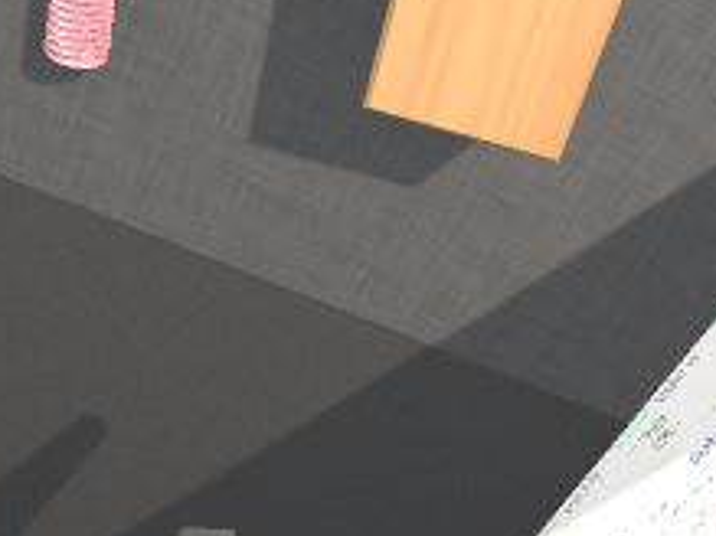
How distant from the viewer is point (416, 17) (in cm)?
22.9

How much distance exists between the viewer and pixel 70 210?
0.334 m

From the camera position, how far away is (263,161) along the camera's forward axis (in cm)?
31.2

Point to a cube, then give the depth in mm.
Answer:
(498, 11), 225 mm

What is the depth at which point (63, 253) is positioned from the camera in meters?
0.344

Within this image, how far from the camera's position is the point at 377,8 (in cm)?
27.9
